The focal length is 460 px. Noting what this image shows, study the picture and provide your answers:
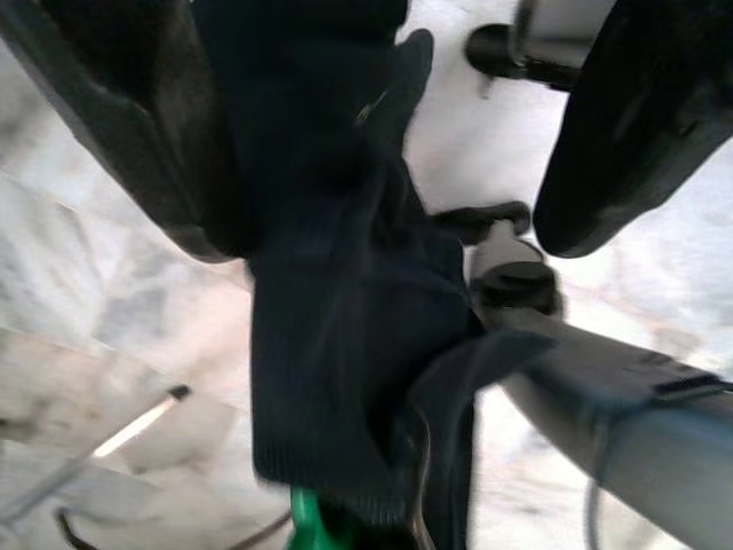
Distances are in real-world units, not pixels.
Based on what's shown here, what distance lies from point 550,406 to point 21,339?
3.280 ft

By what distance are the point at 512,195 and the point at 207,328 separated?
0.602 m

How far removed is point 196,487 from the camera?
3.406 ft

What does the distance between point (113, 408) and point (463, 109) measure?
89.1cm

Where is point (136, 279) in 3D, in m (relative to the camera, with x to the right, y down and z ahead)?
(-0.422, -0.006, 0.835)

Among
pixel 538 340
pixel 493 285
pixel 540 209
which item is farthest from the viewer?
pixel 493 285

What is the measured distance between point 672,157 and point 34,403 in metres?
1.182

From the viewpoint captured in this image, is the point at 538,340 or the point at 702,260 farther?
the point at 702,260

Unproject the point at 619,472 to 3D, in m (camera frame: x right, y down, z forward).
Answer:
(0.133, 0.100, 0.238)

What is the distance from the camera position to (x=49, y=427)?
0.968m

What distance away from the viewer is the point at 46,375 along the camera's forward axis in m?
0.919

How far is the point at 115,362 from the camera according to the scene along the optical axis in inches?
35.57

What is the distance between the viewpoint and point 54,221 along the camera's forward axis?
2.631ft

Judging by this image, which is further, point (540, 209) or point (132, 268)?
point (132, 268)

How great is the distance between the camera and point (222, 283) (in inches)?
32.95

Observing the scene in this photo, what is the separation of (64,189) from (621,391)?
87.5 centimetres

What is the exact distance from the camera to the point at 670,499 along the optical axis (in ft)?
0.677

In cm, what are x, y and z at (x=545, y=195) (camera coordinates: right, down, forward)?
(3.9, -1.9, 9.9)

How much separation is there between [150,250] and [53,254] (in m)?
0.184

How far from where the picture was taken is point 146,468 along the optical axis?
101.6 centimetres

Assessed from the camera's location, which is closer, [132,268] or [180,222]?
[180,222]

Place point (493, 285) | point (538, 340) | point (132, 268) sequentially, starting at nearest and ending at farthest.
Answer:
point (538, 340)
point (493, 285)
point (132, 268)

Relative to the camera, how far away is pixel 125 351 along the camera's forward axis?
89.3cm
